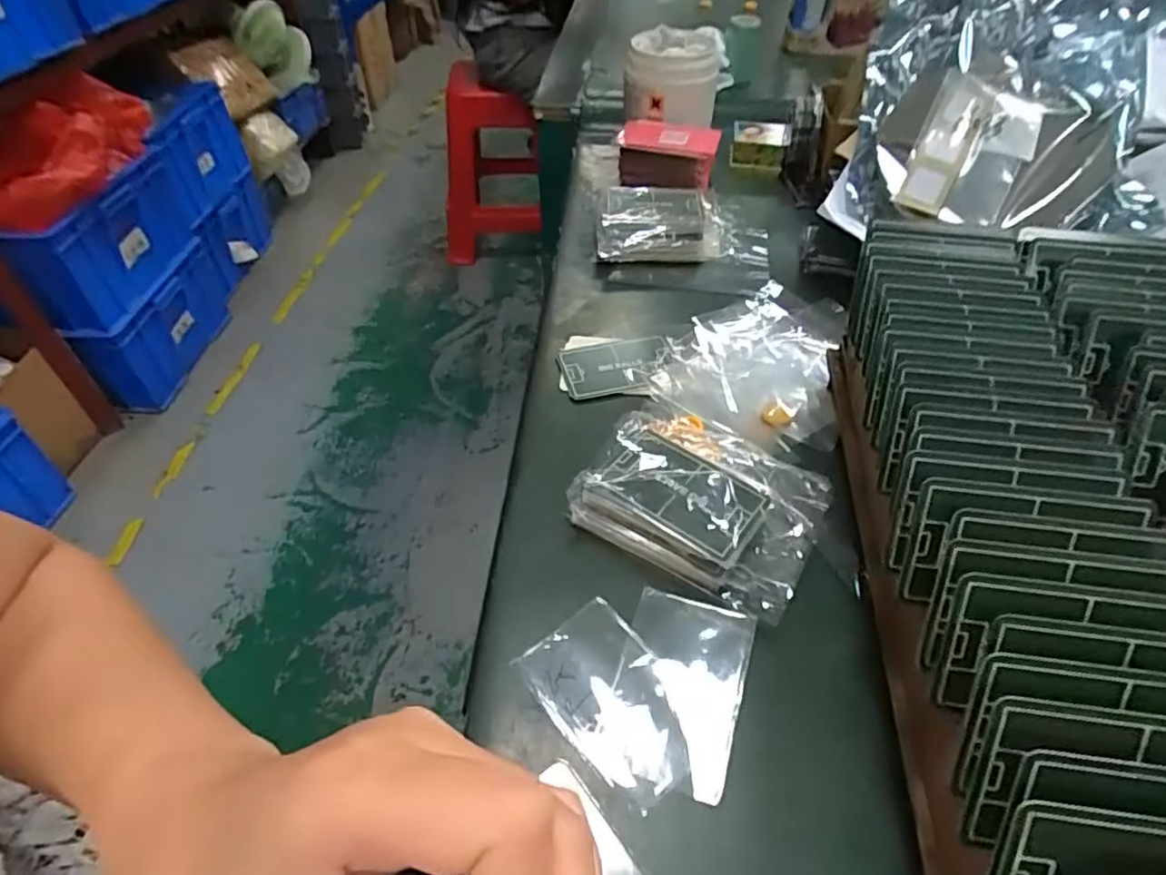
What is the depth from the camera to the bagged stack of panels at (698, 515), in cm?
35.5
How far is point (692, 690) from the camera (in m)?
0.300
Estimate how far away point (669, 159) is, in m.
0.624
